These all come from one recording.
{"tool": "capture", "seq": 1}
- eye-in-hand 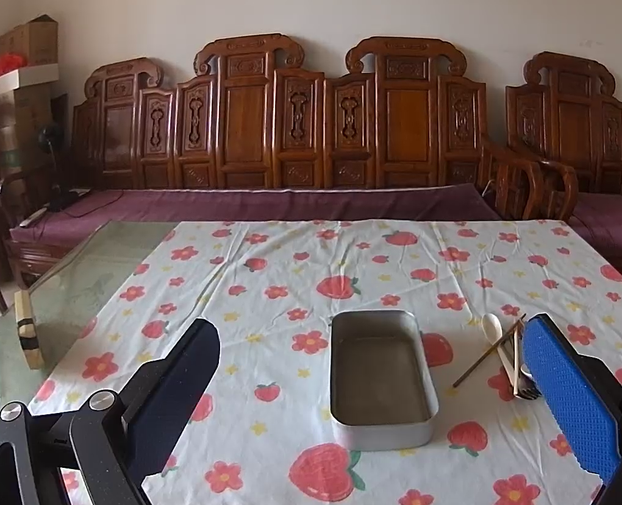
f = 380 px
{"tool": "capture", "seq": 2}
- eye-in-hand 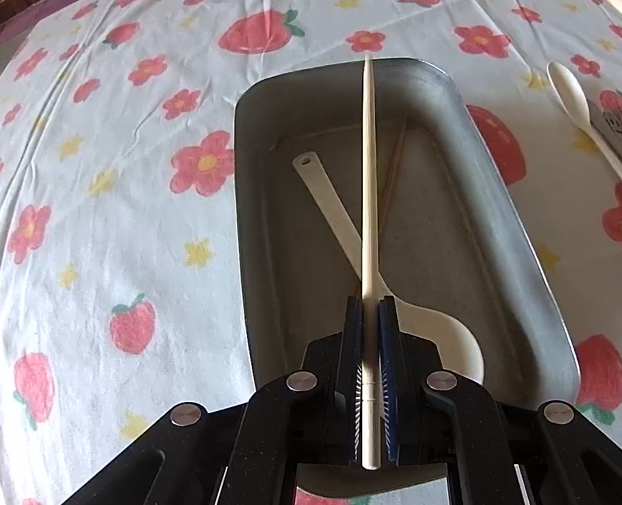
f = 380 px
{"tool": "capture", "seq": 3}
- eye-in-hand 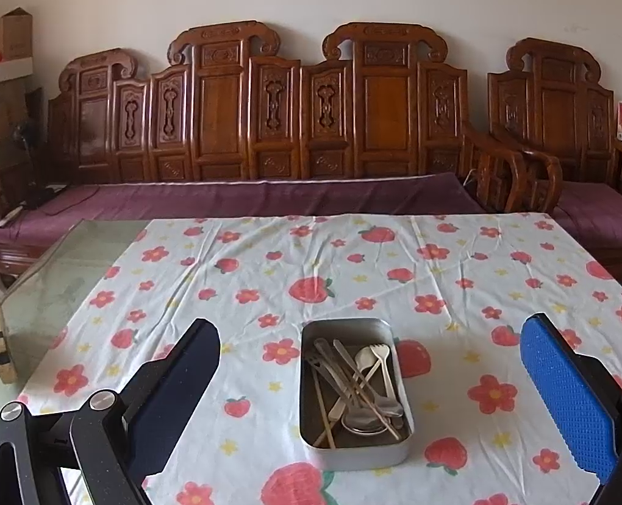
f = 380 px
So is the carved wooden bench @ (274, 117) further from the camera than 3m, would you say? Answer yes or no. No
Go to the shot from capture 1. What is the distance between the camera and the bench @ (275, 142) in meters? 1.56m
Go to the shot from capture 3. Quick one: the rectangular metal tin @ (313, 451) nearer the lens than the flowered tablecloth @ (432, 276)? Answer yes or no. Yes
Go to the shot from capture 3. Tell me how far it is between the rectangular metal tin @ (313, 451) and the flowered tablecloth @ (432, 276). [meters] 0.44m
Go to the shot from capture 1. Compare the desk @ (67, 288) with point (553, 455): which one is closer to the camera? Point (553, 455)
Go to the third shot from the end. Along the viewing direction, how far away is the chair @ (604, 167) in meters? 1.34m
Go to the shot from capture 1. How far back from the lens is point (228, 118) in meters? 1.57m
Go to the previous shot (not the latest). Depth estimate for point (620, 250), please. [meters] 0.18m
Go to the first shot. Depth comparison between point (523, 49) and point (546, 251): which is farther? Point (523, 49)
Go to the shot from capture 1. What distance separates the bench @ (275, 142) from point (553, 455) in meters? 1.49m
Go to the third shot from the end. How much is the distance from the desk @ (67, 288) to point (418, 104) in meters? 1.42m
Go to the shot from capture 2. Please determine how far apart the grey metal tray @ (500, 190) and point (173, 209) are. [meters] 0.19m
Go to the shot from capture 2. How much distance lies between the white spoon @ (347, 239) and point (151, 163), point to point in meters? 0.16m
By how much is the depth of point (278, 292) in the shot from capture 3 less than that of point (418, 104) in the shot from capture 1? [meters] 0.76m
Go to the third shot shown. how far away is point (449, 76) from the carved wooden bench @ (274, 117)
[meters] 0.76m
